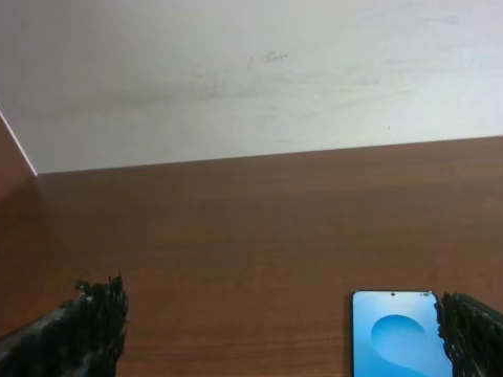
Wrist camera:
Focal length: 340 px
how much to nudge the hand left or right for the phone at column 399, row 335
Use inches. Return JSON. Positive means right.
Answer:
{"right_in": 4}
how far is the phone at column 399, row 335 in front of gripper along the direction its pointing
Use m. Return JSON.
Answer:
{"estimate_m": 0.13}
